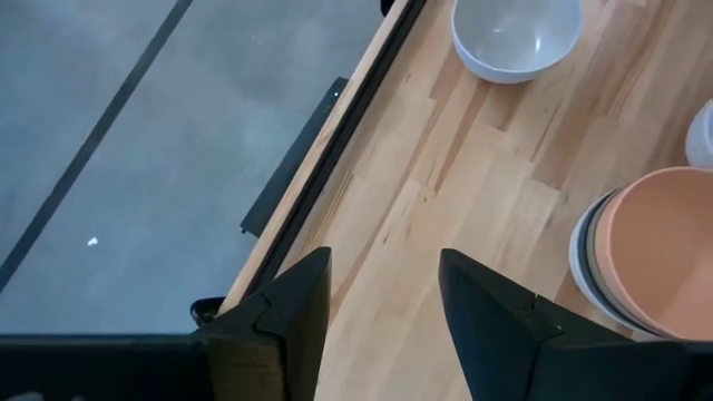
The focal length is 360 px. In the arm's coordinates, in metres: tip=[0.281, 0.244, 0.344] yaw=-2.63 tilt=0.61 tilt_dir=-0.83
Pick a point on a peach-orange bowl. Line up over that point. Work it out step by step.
Peach-orange bowl: at (654, 226)
Spot straight below the gripper: (414, 288)
Gap right in the picture: about 0.217 m
Gap up in the picture: about 0.050 m
Picture right, in the arm's axes = (cos(yaw), sin(yaw)) = (cos(-2.63), sin(-2.63)) = (-0.872, -0.490)
Picture up, in the arm's axes = (-sin(yaw), cos(yaw)) = (0.490, -0.872)
Move = gap right * picture right + gap up * picture up = 0.217 * (-0.872, -0.490) + 0.050 * (0.490, -0.872) = (-0.165, -0.150) m
New position = tip + move = (0.281, 0.244) + (-0.165, -0.150) = (0.116, 0.094) m
Length of the move = sqrt((-0.165)^2 + (-0.150)^2) = 0.223 m
Lined up before moving (within 0.02 m)? 0.223 >= 0.02, so no
